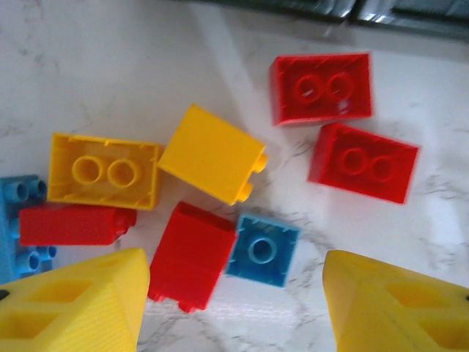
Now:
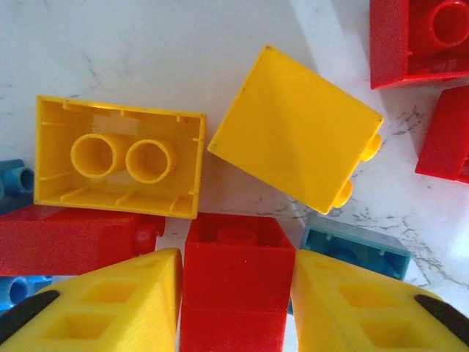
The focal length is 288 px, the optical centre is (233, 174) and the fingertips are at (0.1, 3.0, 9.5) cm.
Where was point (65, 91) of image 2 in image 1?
[68, 127]
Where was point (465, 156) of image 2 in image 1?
[324, 168]
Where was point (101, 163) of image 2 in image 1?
[91, 174]
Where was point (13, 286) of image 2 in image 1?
[30, 258]
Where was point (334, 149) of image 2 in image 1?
[234, 164]
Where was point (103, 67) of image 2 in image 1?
[94, 112]
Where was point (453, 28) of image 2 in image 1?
[312, 91]
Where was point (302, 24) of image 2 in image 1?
[228, 84]
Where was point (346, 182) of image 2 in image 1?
[245, 184]
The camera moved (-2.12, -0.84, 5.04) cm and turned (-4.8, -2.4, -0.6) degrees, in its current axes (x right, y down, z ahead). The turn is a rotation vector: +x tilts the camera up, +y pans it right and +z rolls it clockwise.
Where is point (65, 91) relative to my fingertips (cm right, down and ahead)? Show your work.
Same point in image 1: (68, 127)
Lens distortion: small, but the shift is too small to rely on once the turn is undone
Depth by eye ≈ 10.2 cm
Right of the camera = (x − centre x) × depth ÷ focal length = (65 − 233) × 10.2 ÷ 288 = -5.9 cm
Down from the camera = (y − centre y) × depth ÷ focal length = (91 − 174) × 10.2 ÷ 288 = -2.9 cm
From the fingertips = (right, down, depth) − fingertips = (-5.9, -2.9, 10.2) − (0.1, 3.0, 9.5) = (-6.0, -5.9, 0.7) cm
Would the fingertips close on that exact spot? no
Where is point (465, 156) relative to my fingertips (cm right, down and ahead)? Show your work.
Same point in image 1: (324, 168)
Lens distortion: small
Without the rotation = (324, 168) rotated by (4.8, 2.4, 0.6) degrees = (338, 145)
Parallax in x = 338 − 465 = -127 px
Pixels from centre = 338 − 233 = 105 px
Depth = (focal length × move right − pixels from centre × move ahead) ÷ parallax = (288 × (-2.12) − 105 × 5.04) ÷ (-127) = (-610.56 − 529.2) ÷ (-127) = -1139.76 ÷ (-127) = 9.0 cm
Right of the camera = (x − centre x) × depth ÷ focal length = (465 − 233) × 9.0 ÷ 288 = 7.2 cm
Down from the camera = (y − centre y) × depth ÷ focal length = (156 − 174) × 9.0 ÷ 288 = -0.6 cm
From the fingertips = (right, down, depth) − fingertips = (7.2, -0.6, 9.0) − (0.1, 3.0, 9.5) = (7.1, -3.6, -0.5) cm
Would the fingertips close on that exact spot? no
